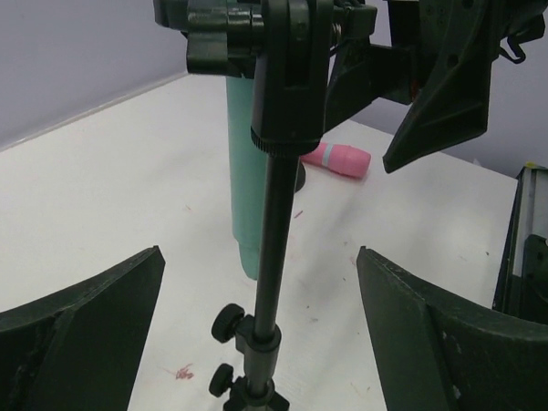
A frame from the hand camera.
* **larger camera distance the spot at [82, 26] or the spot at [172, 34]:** spot at [172, 34]
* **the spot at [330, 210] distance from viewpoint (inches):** 20
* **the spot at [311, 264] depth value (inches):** 17
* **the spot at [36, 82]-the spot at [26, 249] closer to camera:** spot at [26, 249]
